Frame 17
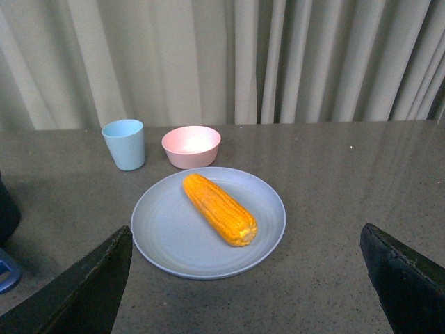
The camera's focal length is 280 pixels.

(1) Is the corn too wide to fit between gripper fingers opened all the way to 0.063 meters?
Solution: No.
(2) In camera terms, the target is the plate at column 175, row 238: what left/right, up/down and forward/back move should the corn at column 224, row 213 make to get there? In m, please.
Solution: 0.071 to the left, 0.038 down, 0.018 forward
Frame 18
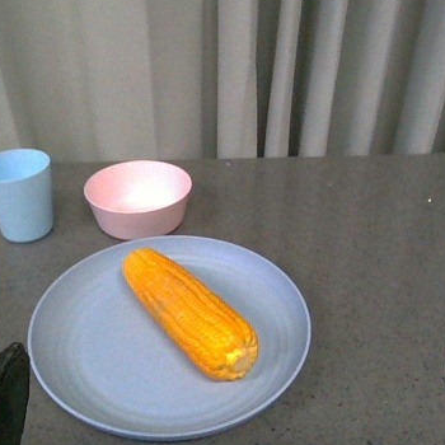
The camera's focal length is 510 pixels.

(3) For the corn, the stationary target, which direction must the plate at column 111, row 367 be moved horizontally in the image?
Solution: right
